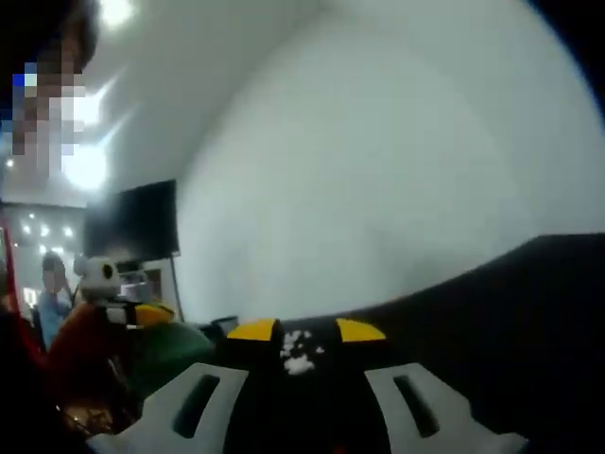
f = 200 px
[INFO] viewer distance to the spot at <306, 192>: 0.82 meters
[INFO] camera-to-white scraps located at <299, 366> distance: 0.25 meters
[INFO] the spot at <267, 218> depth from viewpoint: 0.97 meters
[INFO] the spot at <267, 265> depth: 0.98 meters
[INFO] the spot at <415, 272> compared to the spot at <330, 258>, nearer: the spot at <415, 272>
